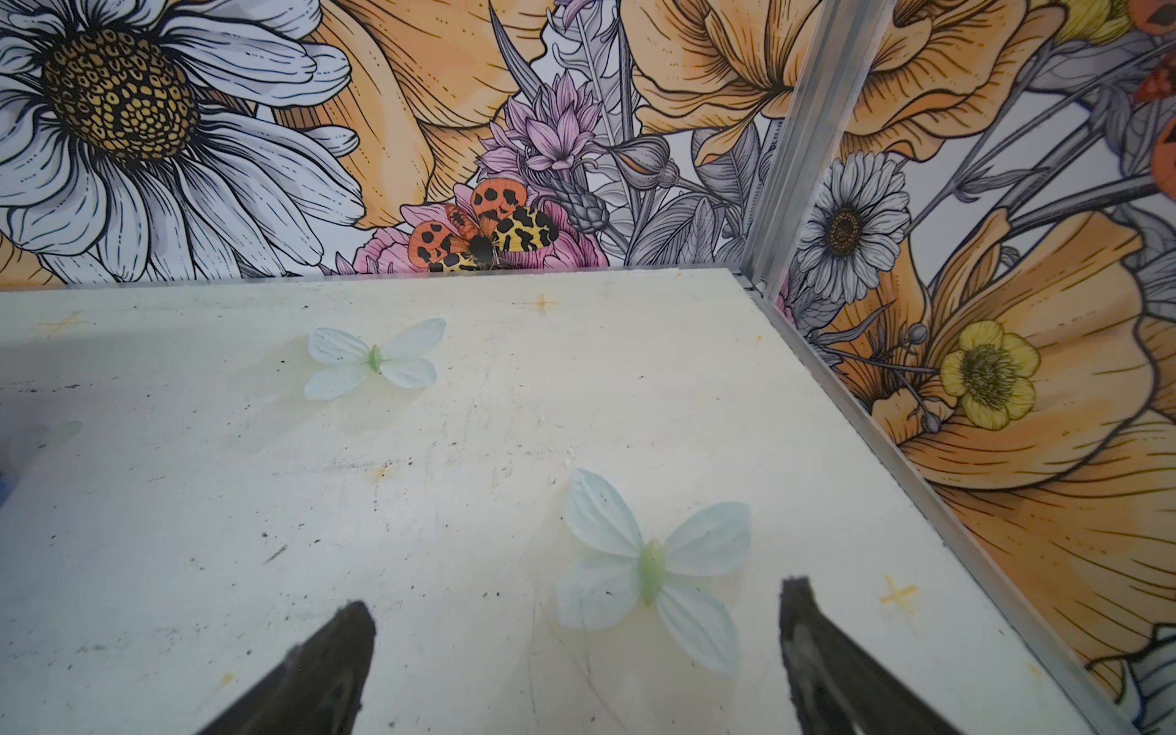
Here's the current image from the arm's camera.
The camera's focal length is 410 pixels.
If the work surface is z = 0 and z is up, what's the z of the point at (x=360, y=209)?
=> Its height is 4.6 cm.
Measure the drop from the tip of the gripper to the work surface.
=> The drop is 10.4 cm.
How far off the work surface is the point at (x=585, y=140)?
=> It's 10.3 cm up.
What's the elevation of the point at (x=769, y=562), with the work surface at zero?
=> It's 0.0 cm up.
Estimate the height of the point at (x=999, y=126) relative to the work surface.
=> Its height is 15.5 cm.
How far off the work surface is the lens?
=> It's 20.5 cm up.
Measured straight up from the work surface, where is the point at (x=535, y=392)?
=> Its height is 0.0 cm.
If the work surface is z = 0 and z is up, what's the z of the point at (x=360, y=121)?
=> Its height is 11.4 cm.
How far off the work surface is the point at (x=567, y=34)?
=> It's 17.4 cm up.
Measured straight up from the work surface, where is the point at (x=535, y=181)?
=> Its height is 6.8 cm.
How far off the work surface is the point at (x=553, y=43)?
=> Its height is 16.8 cm.
